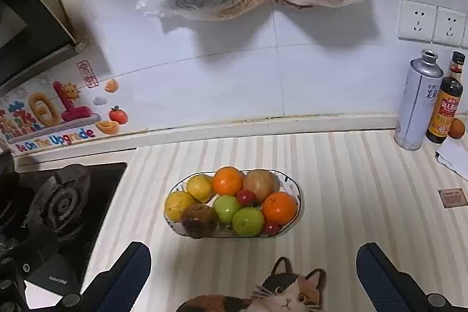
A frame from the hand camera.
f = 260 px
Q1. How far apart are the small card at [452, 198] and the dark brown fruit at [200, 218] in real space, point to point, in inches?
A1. 21.0in

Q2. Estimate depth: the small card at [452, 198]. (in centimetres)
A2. 45.4cm

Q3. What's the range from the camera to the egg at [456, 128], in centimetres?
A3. 52.9cm

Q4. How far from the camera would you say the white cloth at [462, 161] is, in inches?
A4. 19.4in

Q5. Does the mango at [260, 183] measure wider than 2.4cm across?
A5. Yes

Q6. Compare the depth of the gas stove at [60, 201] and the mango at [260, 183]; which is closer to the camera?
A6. The mango

